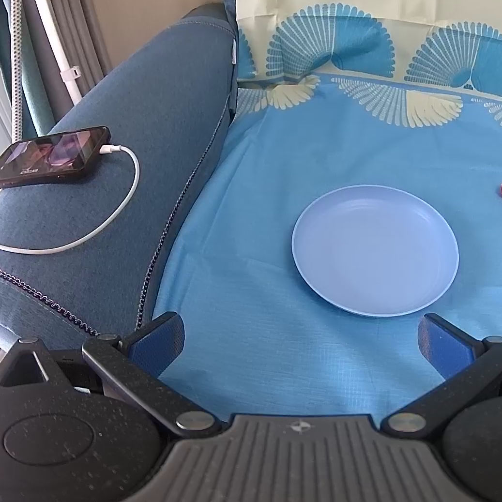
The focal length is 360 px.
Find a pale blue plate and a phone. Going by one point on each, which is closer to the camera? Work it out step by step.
Pale blue plate: at (374, 249), depth ≈ 42.6 cm
Phone: at (56, 158), depth ≈ 30.1 cm
Compare the depths: 30.1 < 42.6
Answer: phone
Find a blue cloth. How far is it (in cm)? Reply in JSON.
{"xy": [266, 345], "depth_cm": 34.6}
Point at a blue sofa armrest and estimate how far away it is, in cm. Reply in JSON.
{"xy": [164, 103], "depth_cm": 43.6}
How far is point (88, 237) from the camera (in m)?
0.265
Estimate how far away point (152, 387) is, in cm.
7.0
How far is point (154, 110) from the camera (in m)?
0.416
